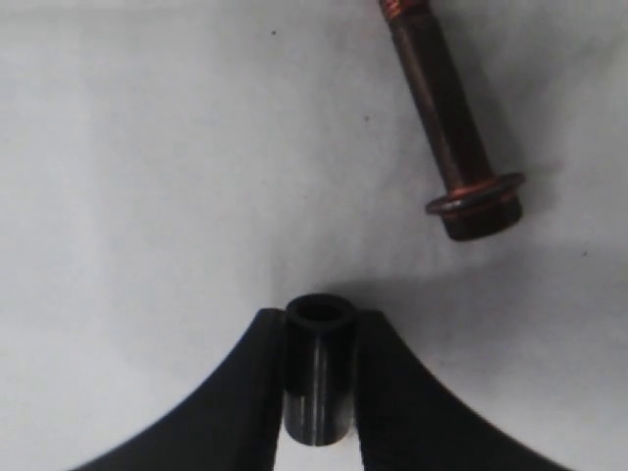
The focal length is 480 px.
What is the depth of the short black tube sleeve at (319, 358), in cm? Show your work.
True size ≈ 3.5 cm
Edges: (317, 446), (322, 294)
Size in the image = sqrt((322 - 317)^2 + (446 - 294)^2) = 152 px
Distance = focal length * true size / size in the image = 480 * 3.5 / 152 = 11.1 cm
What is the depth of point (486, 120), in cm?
10.6
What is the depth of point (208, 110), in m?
0.128
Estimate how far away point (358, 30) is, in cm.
11.1
